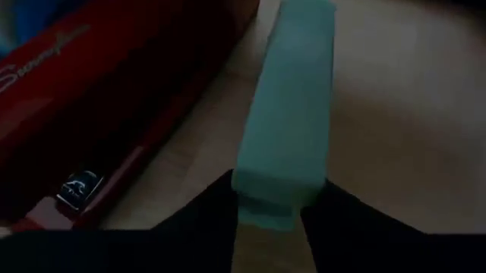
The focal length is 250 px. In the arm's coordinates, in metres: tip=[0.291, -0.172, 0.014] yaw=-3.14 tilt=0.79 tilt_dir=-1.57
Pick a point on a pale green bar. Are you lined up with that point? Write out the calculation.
Pale green bar: pixel (288, 130)
Going straight down, the gripper lands at: (267, 179)
Error right in the picture ≈ 0.004 m
Error up in the picture ≈ 0.009 m
Picture right, in the arm's axes = (cos(yaw), sin(yaw)) = (cos(-3.14), sin(-3.14)) = (-1.000, -0.002)
Picture up, in the arm's axes = (-sin(yaw), cos(yaw)) = (0.002, -1.000)
Move = error right × picture right + error up × picture up = 0.004 × (-1.000, -0.002) + 0.009 × (0.002, -1.000) = (-0.004, -0.009) m
New position = tip + move = (0.291, -0.172) + (-0.004, -0.009) = (0.287, -0.181) m
Distance to move = √((-0.004)² + (-0.009)²) = 0.010 m
Lined up (within 0.02 m)? 0.010 < 0.02, so yes
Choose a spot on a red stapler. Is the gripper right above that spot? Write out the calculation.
Red stapler: pixel (83, 98)
Going straight down, the gripper lands at: (267, 179)
Error right in the picture ≈ -0.070 m
Error up in the picture ≈ 0.021 m
Picture right, in the arm's axes = (cos(yaw), sin(yaw)) = (cos(-3.14), sin(-3.14)) = (-1.000, -0.002)
Picture up, in the arm's axes = (-sin(yaw), cos(yaw)) = (0.002, -1.000)
Move = error right × picture right + error up × picture up = -0.070 × (-1.000, -0.002) + 0.021 × (0.002, -1.000) = (0.070, -0.021) m
New position = tip + move = (0.291, -0.172) + (0.070, -0.021) = (0.361, -0.193) m
Distance to move = √(0.070² + (-0.021)²) = 0.073 m
Lined up (within 0.02 m)? 0.073 ≥ 0.02, so no
